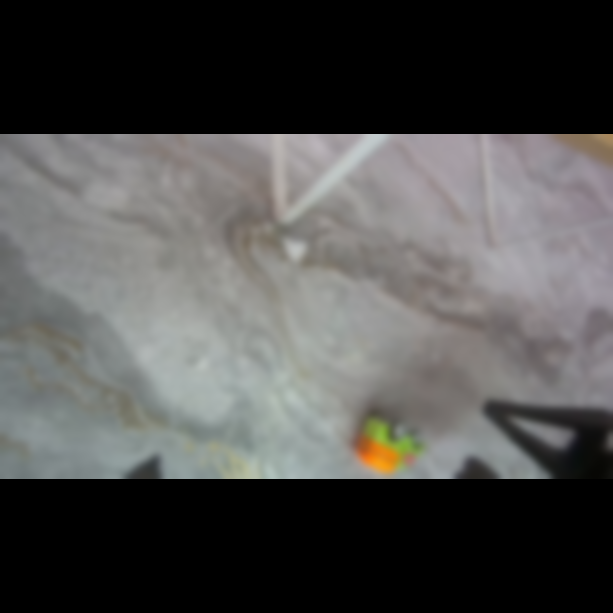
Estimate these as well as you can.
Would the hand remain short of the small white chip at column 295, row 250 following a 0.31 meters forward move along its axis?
No.
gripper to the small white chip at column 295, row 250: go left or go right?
Left.
